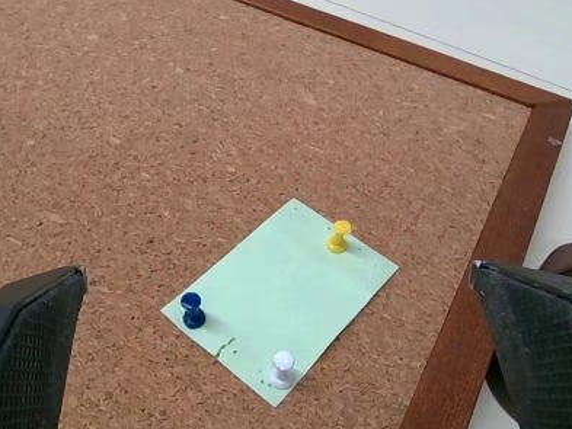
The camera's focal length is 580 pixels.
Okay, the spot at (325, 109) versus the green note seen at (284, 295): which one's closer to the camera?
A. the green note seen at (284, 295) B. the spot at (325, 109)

A

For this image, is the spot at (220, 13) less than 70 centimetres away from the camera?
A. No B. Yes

B

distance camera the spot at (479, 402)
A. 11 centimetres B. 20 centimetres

B

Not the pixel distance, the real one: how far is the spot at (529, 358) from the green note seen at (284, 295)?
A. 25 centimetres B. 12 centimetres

B

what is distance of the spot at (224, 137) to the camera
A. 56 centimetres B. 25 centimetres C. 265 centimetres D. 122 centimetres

B

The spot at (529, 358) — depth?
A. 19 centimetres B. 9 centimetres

B

